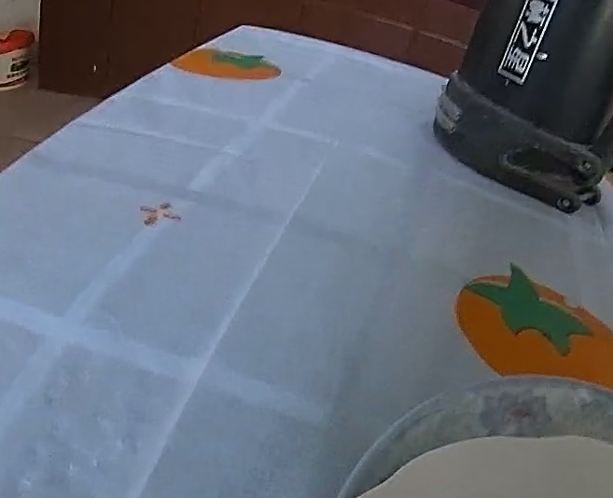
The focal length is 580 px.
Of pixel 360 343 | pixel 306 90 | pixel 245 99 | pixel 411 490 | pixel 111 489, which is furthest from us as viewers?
pixel 306 90

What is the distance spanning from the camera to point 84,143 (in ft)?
1.01

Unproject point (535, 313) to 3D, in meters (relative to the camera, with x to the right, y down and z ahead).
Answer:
(0.107, 0.027, 0.255)

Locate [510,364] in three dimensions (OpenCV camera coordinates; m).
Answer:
(0.084, 0.045, 0.221)

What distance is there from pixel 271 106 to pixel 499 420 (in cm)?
28.7

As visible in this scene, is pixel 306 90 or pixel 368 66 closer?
pixel 306 90

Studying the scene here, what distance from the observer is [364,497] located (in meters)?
0.11

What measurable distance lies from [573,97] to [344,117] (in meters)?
0.15

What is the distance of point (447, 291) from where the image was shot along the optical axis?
25.2cm

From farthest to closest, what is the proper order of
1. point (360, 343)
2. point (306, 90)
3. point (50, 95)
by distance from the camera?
1. point (50, 95)
2. point (306, 90)
3. point (360, 343)

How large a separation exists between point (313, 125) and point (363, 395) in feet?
0.74

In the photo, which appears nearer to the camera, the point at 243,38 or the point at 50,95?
the point at 243,38

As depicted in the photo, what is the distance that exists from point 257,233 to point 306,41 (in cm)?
36.2

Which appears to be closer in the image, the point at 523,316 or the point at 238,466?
the point at 238,466

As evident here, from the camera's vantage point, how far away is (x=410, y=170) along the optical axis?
34.8cm

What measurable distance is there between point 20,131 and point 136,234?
2.21m

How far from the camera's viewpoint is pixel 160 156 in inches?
12.02

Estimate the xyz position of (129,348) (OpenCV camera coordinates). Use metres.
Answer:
(-0.061, 0.032, 0.190)

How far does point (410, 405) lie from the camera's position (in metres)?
0.19

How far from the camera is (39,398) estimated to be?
0.17 meters

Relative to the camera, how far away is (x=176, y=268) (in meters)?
0.23

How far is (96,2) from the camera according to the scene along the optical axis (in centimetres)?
216.6

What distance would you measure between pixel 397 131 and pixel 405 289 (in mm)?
182
